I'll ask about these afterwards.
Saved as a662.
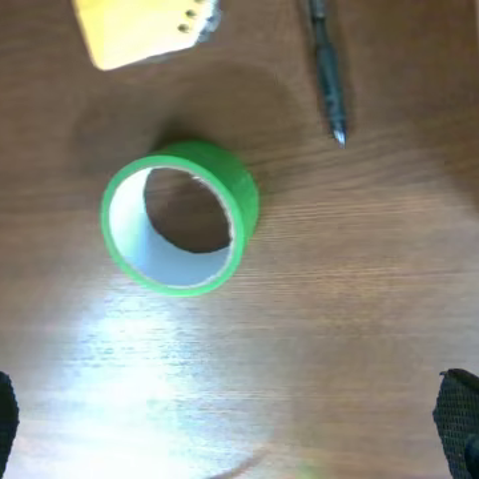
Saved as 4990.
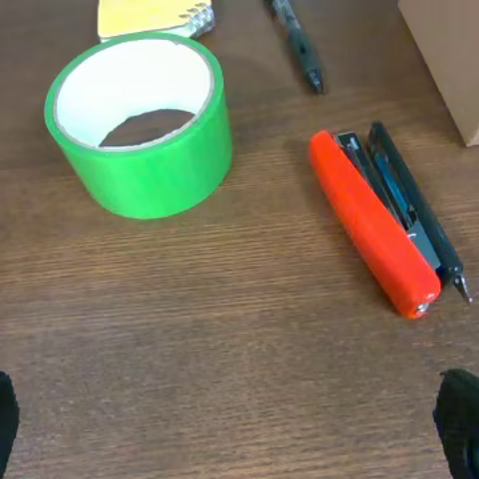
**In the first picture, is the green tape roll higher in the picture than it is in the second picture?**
no

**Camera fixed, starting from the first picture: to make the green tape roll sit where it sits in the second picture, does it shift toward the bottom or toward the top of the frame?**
toward the top

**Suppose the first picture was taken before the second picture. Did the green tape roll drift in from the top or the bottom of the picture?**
the bottom

